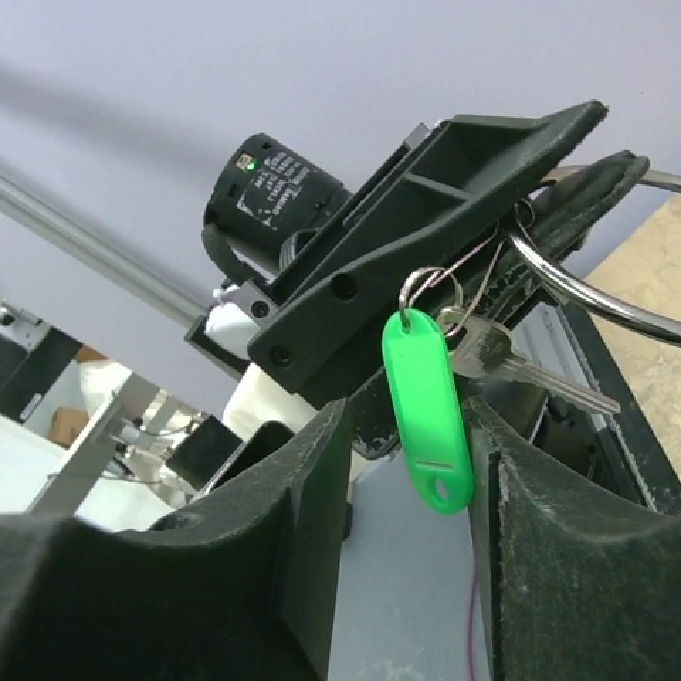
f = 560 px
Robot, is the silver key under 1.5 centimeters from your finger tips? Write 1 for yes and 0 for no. 0
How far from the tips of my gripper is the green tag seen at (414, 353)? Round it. Roughly 3 centimeters
